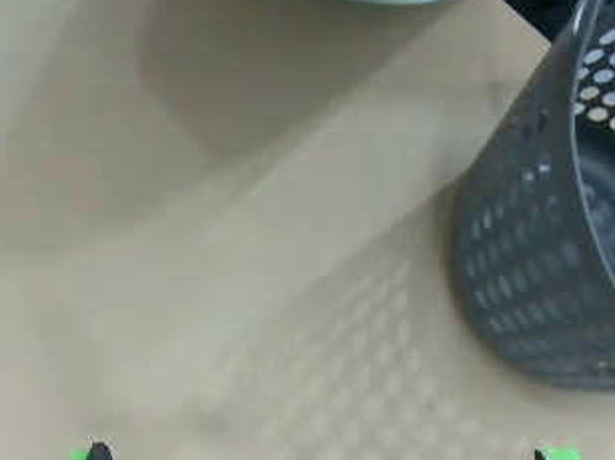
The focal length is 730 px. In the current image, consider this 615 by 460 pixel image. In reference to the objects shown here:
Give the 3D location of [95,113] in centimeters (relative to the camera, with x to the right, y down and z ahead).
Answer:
(-14.3, -7.9, 47.1)

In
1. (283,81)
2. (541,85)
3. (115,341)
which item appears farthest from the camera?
(283,81)

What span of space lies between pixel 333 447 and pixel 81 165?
244 mm

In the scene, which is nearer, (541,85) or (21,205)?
(541,85)

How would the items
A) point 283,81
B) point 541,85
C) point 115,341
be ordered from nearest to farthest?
point 541,85 < point 115,341 < point 283,81

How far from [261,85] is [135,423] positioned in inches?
9.61

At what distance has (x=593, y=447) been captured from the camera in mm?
480

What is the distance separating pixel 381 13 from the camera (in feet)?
1.780

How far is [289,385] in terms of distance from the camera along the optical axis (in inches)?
17.64

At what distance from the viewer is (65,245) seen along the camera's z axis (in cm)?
44.2

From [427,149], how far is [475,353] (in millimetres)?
150

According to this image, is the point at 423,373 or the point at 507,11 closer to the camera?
the point at 423,373

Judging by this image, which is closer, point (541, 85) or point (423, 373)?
point (541, 85)

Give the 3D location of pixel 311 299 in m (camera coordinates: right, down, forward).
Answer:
(0.003, 0.045, 0.467)

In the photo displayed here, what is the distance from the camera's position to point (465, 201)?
18.39 inches

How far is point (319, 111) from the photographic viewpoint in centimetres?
50.7

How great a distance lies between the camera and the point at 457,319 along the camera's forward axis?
0.486m

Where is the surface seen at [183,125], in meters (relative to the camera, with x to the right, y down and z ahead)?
(-0.084, -0.071, 0.482)

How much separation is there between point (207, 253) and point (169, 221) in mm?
32

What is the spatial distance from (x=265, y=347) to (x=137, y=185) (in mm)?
134

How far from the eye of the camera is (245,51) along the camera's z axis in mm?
508

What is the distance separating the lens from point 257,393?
0.442m

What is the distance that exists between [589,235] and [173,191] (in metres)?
0.269
